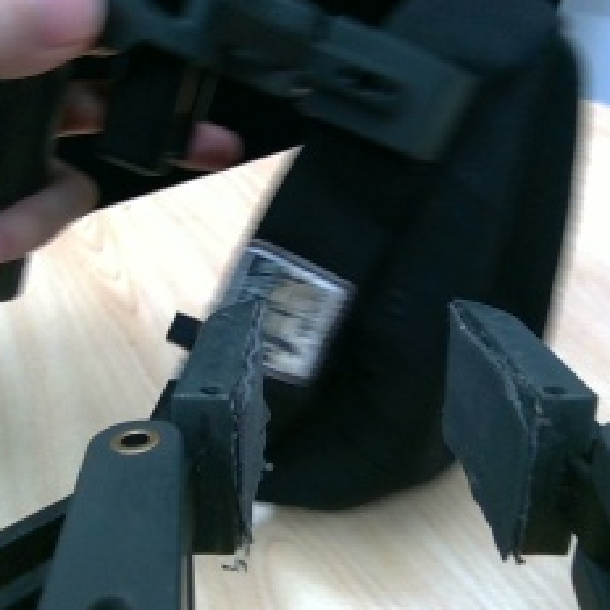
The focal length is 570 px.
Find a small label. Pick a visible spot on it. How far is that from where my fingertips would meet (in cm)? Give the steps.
Where the fingertips would meet: pixel (351, 343), depth ≈ 11.2 cm
Small label: pixel (306, 293), depth ≈ 15.7 cm
Ahead = object depth - fingertip depth = 15.7 - 11.2 = 4.5 cm
Right of the fingertips ≈ -0.9 cm
Down from the fingertips ≈ -1.1 cm
Straight-line distance = sqrt(ahead^2 + right^2 + down^2) = sqrt(4.5^2 + (-0.9)^2 + (-1.1)^2) = 4.7 cm
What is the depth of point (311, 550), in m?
0.218
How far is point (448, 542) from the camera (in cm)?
21.7
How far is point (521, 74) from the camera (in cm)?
15.2
